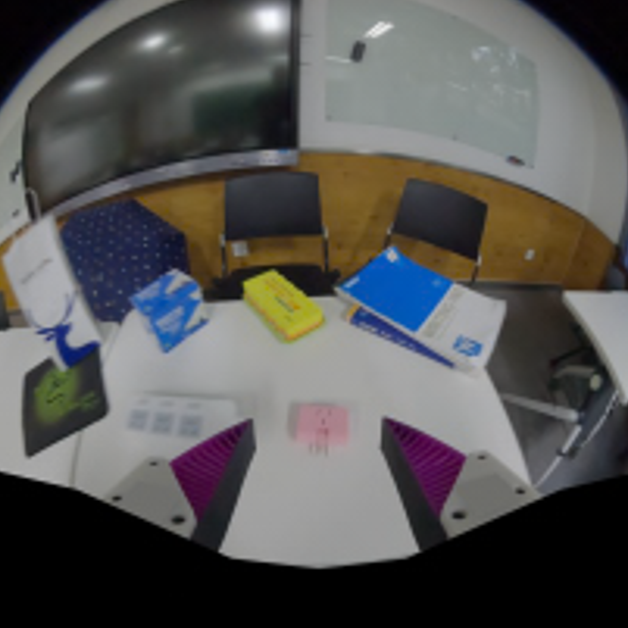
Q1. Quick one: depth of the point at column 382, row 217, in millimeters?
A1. Estimated at 1478 millimeters.

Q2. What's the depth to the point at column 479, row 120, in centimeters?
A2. Depth: 104.0 centimeters.

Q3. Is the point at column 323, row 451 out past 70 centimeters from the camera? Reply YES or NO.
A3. NO

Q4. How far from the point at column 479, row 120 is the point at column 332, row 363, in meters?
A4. roughly 1.651 meters

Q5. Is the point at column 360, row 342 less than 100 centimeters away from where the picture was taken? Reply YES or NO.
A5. YES

